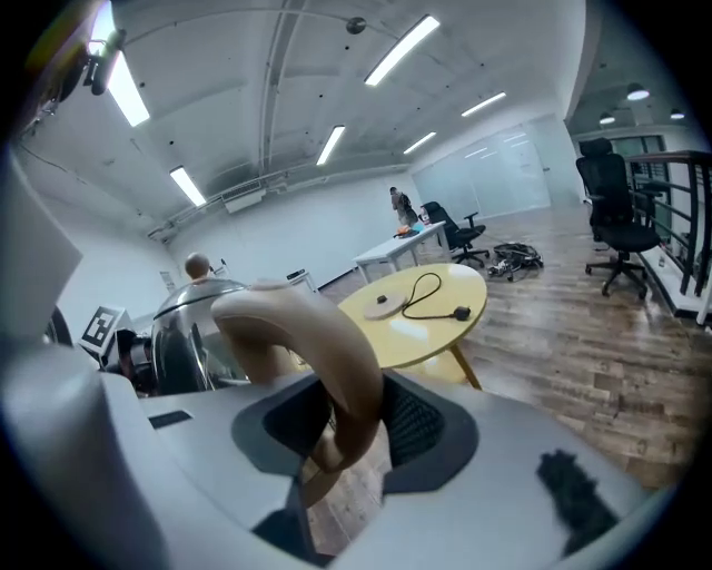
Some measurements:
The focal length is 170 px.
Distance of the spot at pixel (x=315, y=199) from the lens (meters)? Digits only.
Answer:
4.456
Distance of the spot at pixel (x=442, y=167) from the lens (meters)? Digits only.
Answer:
4.764
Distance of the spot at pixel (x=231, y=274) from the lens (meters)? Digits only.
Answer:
3.550
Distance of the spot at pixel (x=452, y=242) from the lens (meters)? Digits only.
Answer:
2.191
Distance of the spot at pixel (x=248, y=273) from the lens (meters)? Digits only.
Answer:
3.744
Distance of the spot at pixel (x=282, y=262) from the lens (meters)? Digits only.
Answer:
4.119
